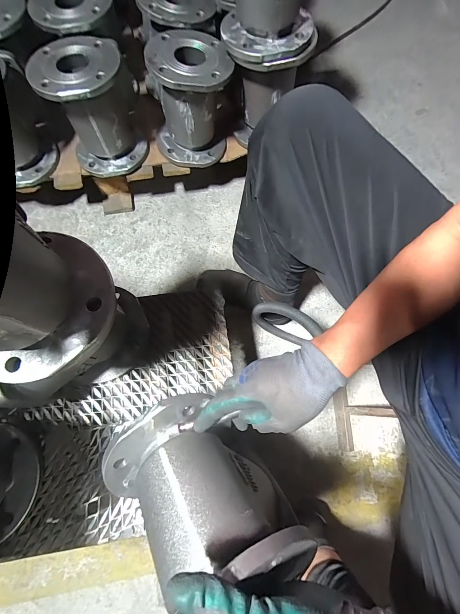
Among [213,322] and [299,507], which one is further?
[299,507]

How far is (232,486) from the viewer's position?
0.308 m

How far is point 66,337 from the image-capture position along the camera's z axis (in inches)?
12.36

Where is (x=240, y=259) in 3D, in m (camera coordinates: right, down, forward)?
(0.024, -0.107, 0.630)

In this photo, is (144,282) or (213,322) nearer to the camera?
(213,322)

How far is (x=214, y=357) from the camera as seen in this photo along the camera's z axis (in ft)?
1.745

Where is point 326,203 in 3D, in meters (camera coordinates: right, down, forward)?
(0.125, -0.134, 0.364)

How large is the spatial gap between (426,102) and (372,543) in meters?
1.393

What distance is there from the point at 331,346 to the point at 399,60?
53.16 inches

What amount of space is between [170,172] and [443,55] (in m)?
1.240

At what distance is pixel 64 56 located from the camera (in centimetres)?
54.2

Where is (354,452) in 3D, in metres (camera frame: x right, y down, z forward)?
(0.304, 0.353, 0.683)

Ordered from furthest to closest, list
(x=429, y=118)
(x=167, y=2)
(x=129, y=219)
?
(x=429, y=118) > (x=129, y=219) > (x=167, y=2)

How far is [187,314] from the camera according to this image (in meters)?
0.554

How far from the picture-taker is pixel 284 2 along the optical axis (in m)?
0.487

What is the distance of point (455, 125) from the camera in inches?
39.26

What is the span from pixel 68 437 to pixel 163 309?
0.898ft

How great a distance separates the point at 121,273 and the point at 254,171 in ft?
1.707

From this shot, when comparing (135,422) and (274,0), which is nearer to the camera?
(135,422)

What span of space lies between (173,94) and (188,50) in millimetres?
85

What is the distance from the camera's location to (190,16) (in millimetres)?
604

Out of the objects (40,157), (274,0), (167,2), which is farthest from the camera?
(40,157)

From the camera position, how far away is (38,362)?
0.306m
